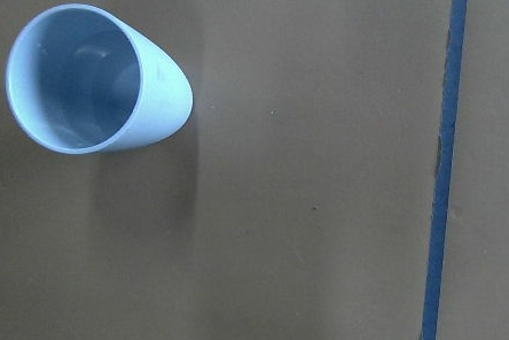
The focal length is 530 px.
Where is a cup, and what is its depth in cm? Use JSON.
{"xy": [92, 87], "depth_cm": 35.2}
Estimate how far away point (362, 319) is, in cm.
37.1
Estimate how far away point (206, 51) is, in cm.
38.1
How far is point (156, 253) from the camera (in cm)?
38.7
